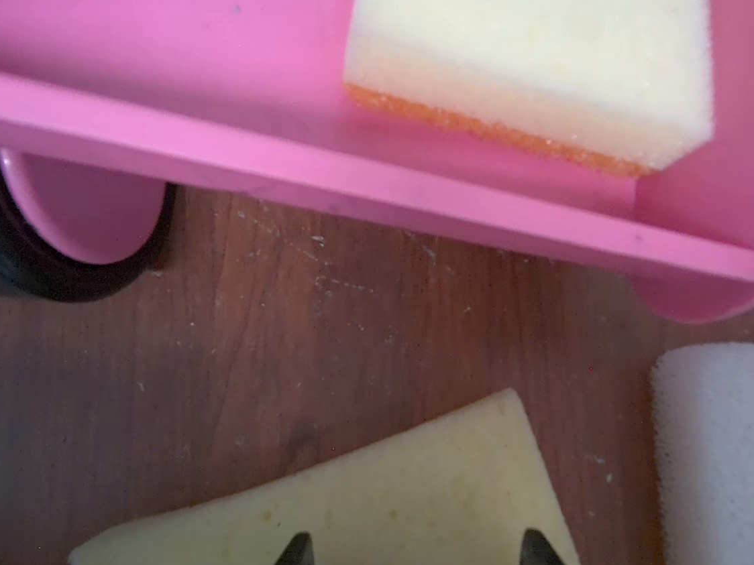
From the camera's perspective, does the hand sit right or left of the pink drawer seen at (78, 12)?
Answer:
right
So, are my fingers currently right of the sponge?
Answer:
no
